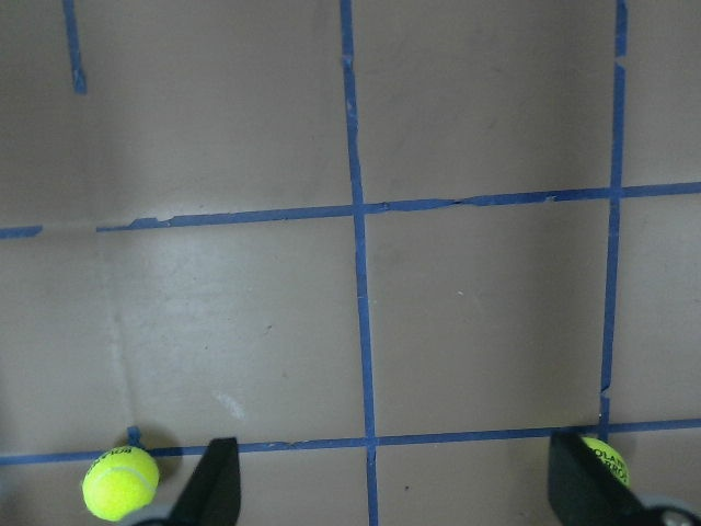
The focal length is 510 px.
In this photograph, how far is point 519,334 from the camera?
1.633ft

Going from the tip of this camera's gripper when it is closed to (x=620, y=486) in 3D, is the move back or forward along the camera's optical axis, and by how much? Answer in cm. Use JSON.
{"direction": "back", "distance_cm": 4.6}

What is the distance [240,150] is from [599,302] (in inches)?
14.53

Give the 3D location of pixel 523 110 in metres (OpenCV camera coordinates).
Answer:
(0.152, -0.136, 0.455)

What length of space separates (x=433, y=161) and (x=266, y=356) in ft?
0.814

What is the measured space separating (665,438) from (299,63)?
1.691ft

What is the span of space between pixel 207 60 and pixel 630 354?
485 mm

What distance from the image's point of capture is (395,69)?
44.9 centimetres

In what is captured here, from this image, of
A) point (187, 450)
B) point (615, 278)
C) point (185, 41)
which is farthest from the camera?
point (187, 450)

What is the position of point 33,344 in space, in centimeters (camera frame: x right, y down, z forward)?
(-32.0, 8.2, 50.9)

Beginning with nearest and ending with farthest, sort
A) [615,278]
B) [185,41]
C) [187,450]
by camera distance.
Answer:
[185,41], [615,278], [187,450]

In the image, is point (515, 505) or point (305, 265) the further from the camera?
point (515, 505)

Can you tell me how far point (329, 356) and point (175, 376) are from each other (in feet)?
0.513

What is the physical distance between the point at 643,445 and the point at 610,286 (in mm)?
176

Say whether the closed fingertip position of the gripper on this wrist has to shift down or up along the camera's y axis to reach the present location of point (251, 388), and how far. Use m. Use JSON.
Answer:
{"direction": "down", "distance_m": 0.069}

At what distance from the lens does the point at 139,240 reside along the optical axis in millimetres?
485

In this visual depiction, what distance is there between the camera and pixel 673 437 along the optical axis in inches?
20.38

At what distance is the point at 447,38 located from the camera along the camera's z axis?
0.443 meters

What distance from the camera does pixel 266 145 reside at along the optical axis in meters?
0.464

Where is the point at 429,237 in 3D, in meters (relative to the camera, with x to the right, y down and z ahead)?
(0.073, -0.024, 0.479)

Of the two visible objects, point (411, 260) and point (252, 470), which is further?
point (252, 470)

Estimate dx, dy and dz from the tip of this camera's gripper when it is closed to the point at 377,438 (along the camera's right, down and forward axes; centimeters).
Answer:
(1.3, 12.3, 36.4)

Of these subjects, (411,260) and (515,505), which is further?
(515,505)

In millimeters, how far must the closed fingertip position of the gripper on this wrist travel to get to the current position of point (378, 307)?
335

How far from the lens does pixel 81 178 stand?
473mm

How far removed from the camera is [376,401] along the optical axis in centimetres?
51.5

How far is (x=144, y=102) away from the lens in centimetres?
45.8
